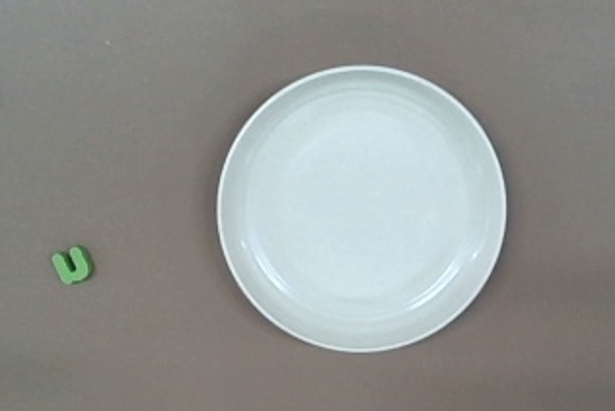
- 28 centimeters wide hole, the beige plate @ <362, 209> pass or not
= Yes
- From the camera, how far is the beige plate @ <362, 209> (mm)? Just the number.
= 536
